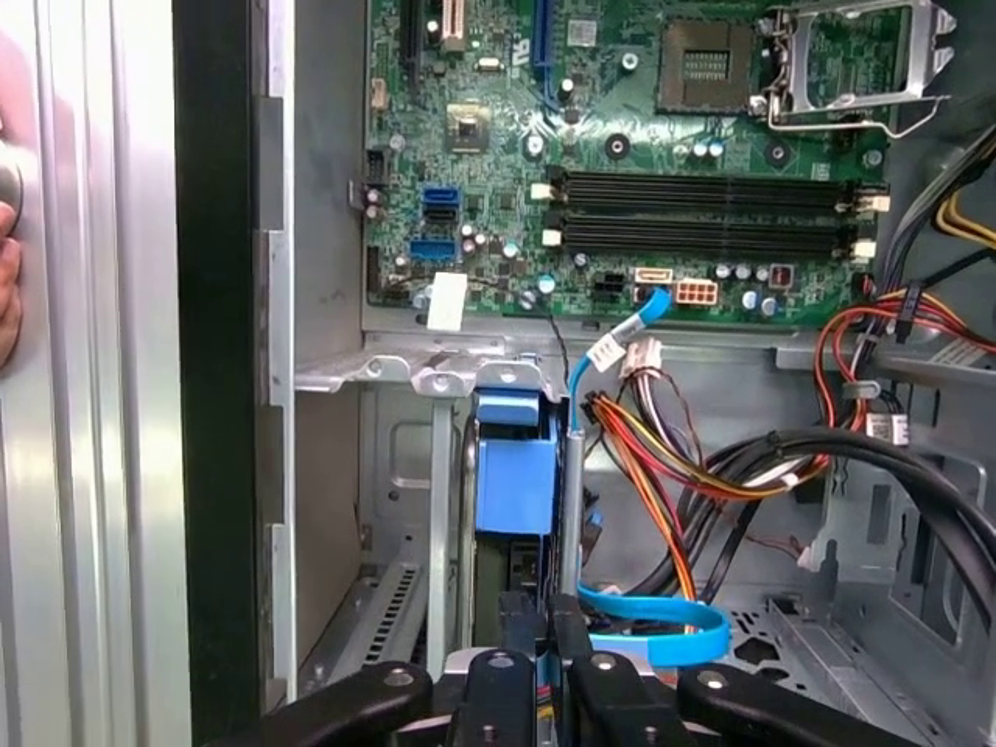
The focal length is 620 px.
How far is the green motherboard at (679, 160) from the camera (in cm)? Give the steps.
True size ≈ 24.1 cm
Edge pixels: (367, 151), (882, 166)
Apparent size = √((882 - 367)² + (166 - 151)²) = 515 px
Depth = focal length · true size / apparent size = 620 · 24.1 / 515 = 29.0 cm
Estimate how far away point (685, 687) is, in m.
0.104
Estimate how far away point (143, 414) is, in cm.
33.7
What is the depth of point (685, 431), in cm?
31.6
